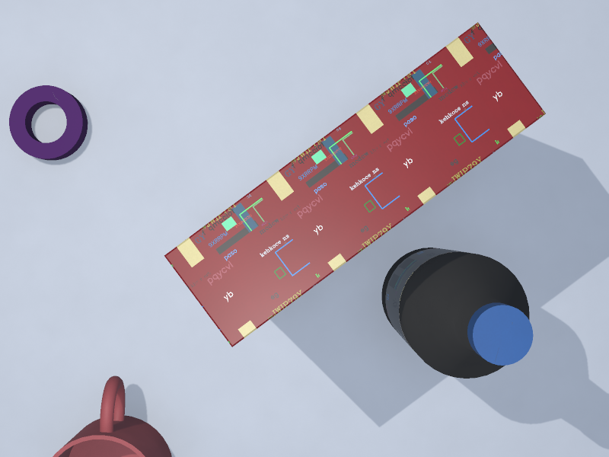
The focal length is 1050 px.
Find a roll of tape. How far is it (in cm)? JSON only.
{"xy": [26, 115], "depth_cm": 80.1}
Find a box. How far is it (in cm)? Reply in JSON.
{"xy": [355, 184], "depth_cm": 53.8}
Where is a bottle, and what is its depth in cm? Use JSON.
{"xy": [458, 311], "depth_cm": 57.5}
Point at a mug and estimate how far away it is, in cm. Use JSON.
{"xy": [116, 431], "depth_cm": 75.8}
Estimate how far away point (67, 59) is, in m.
0.820
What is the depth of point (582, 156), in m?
0.820
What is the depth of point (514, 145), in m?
0.820
